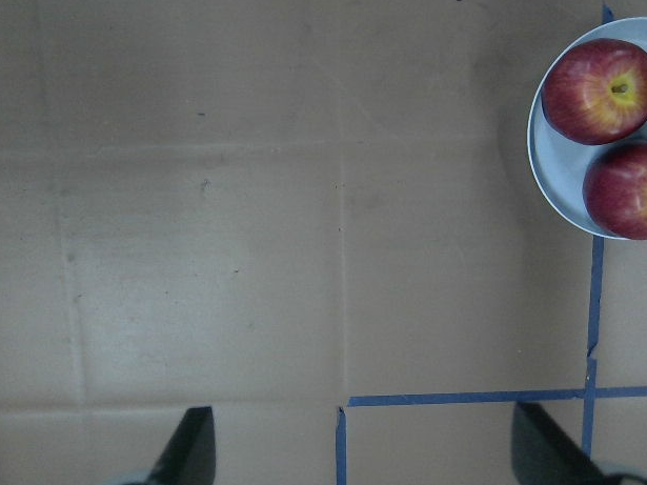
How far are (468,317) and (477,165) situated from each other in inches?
5.39

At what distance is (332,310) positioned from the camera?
1.458 feet

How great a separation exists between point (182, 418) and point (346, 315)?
182mm

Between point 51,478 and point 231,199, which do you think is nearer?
point 231,199

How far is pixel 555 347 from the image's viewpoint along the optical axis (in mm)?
451

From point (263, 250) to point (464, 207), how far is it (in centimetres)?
18.2

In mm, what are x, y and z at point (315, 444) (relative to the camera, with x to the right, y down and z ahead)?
(-8, 191, 463)

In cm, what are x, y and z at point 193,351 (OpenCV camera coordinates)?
(-12.0, 10.1, 44.9)

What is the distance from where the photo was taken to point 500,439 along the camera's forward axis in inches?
18.27

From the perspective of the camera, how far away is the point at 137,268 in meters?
0.437

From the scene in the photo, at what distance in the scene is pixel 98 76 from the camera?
0.413 m

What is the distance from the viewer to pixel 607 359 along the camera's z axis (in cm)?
45.3

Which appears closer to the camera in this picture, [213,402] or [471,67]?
[471,67]

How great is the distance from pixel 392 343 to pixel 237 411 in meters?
0.159

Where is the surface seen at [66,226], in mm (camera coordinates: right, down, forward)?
(-227, -14, 431)

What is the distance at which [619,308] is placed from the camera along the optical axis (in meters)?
0.446

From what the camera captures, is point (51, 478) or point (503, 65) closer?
point (503, 65)

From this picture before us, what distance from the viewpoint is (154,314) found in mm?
443

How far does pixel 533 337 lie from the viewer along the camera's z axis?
45.0cm

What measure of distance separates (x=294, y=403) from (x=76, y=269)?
0.761ft

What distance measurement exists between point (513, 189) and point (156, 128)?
0.316 metres
